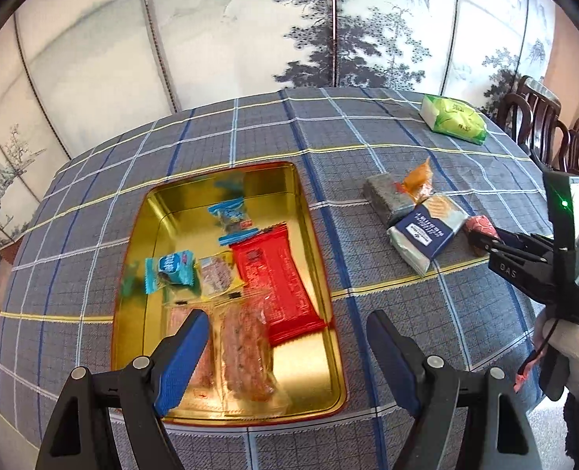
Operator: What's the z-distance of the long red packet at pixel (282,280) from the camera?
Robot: 20.6cm.
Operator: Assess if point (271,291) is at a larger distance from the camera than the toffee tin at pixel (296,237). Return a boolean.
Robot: False
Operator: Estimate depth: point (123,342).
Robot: 15.3cm.
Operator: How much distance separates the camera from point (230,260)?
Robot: 22.9cm.
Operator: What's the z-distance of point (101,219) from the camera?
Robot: 29.6cm.
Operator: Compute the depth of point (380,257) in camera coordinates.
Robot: 23.2cm.
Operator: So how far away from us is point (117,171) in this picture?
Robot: 37.3cm.
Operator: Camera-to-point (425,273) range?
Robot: 21.2cm.
